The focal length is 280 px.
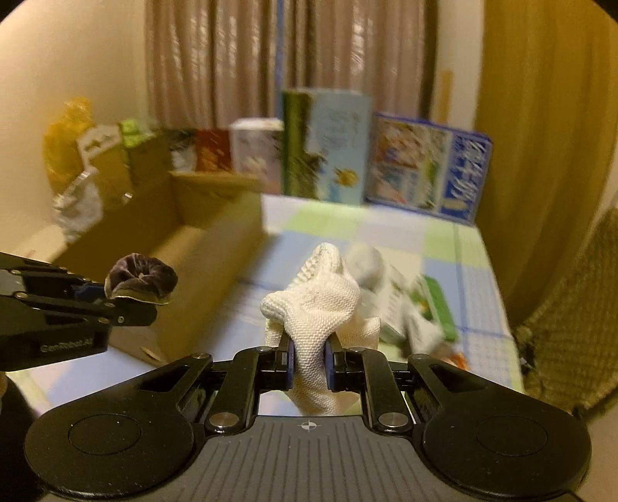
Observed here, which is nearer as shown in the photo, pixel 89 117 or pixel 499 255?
pixel 499 255

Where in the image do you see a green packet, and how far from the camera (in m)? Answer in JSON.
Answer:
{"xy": [437, 309], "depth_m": 0.332}

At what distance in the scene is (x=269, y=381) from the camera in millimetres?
91

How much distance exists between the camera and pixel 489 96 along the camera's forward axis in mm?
519

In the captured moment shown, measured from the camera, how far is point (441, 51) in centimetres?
90.8

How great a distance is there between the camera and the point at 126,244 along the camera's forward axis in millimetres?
443

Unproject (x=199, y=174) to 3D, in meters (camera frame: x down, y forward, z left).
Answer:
(-0.181, 0.515, 0.212)

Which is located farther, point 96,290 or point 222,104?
point 222,104

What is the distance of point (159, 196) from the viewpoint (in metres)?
0.508

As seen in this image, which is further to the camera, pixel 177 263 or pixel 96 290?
pixel 177 263

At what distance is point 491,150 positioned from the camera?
0.515m

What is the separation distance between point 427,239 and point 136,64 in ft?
7.191

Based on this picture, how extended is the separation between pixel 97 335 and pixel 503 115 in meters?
0.844

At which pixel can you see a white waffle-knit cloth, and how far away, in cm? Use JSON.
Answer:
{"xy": [321, 309], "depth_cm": 13.5}

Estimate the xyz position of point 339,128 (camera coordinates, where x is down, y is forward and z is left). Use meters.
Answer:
(-0.304, 0.581, -0.068)

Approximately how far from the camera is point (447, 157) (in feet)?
1.867

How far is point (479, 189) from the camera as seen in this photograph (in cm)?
57.5

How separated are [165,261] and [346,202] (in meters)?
0.435

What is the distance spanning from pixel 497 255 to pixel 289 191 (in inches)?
25.52
